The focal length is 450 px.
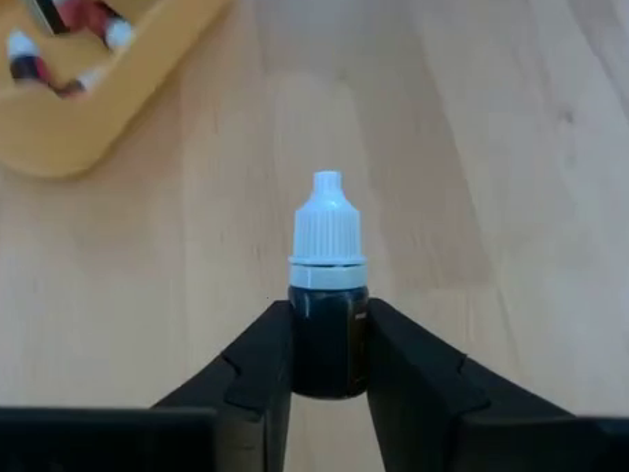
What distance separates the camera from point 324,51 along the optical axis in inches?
10.14

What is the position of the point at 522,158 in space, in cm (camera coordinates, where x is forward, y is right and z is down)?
(23.6, 10.4, -3.9)

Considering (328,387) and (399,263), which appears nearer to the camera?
(328,387)

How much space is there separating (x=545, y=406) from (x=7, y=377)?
19.8 centimetres

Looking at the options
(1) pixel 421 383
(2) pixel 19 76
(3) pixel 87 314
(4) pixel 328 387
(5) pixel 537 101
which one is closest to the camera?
(1) pixel 421 383

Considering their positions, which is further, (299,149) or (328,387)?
(299,149)

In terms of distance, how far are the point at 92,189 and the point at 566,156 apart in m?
0.240

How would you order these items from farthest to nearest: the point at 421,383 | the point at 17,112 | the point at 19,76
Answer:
the point at 19,76 > the point at 17,112 > the point at 421,383

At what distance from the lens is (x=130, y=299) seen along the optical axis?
192 mm

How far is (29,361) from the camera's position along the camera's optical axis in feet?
0.583

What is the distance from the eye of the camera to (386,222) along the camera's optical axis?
0.217 metres

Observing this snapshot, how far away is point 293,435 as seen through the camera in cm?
17.4

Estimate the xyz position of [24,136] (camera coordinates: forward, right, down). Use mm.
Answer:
(181, -125, -43)

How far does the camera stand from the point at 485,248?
21.5 cm

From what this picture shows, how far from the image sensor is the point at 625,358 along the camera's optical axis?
0.198 m

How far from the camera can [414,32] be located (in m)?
0.267

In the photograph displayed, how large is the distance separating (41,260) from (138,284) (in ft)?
0.161

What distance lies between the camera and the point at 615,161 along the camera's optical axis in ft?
0.785

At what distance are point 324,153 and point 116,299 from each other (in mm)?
123

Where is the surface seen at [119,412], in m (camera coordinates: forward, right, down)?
(0.035, -0.016, 0.014)

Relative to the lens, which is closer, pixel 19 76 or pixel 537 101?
pixel 19 76

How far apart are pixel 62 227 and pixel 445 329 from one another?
184mm

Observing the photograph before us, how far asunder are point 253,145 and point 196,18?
7.4 cm
